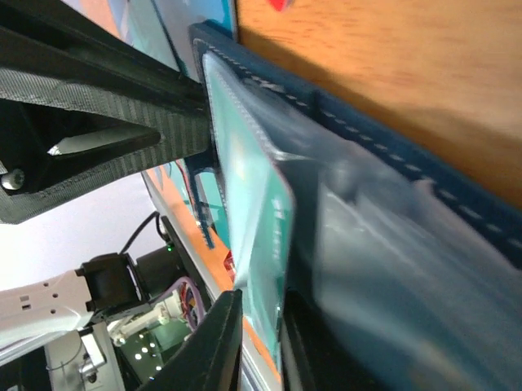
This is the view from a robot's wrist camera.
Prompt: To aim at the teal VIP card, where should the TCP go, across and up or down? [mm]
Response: Just 1mm to the left and 40mm up.

